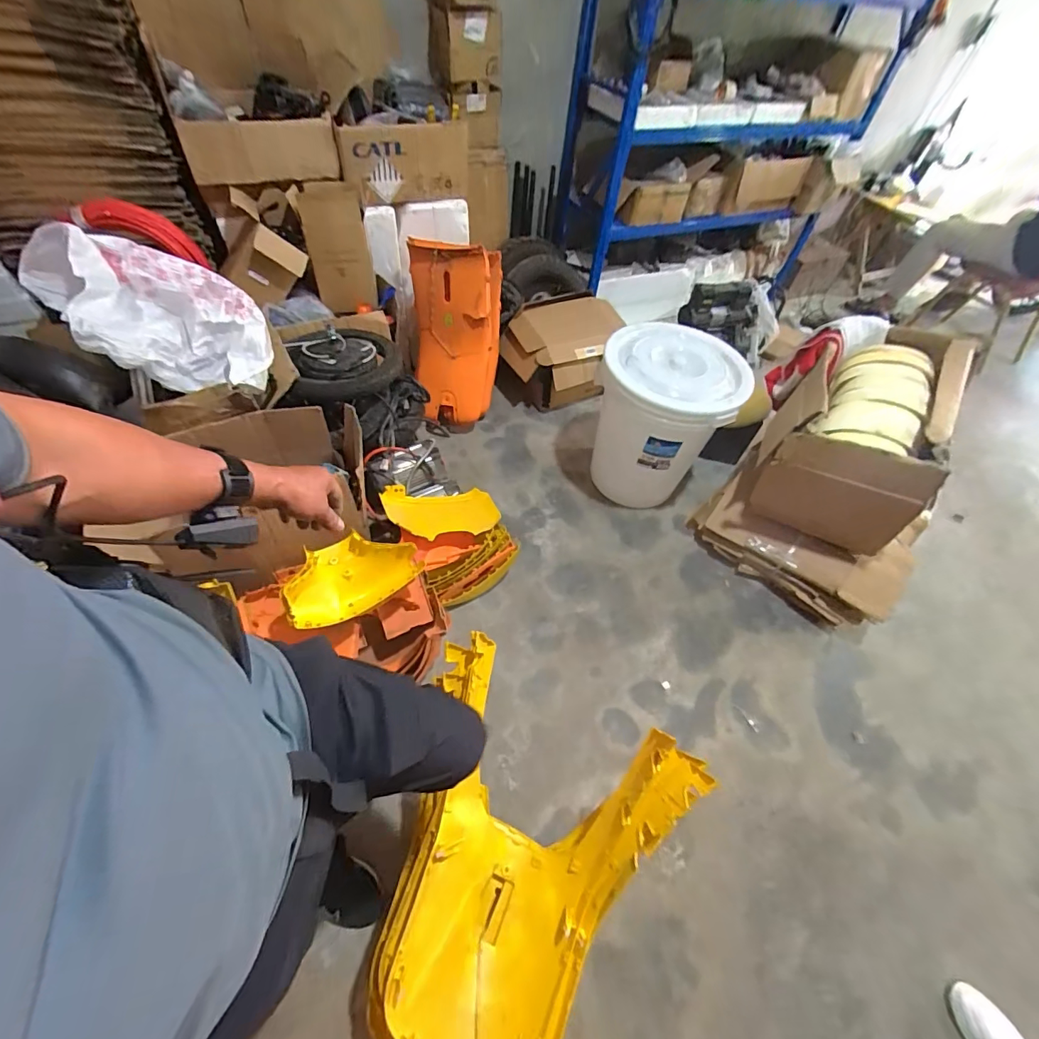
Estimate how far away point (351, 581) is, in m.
1.02
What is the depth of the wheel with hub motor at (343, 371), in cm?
144.6
